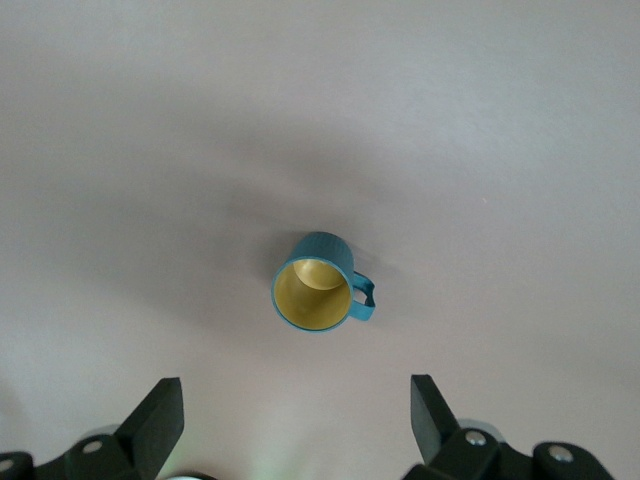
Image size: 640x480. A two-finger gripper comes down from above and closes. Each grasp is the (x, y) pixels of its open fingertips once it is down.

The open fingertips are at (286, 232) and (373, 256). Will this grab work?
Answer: No

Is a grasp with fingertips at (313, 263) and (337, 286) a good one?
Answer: No

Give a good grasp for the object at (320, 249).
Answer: [[274, 270], [356, 299]]

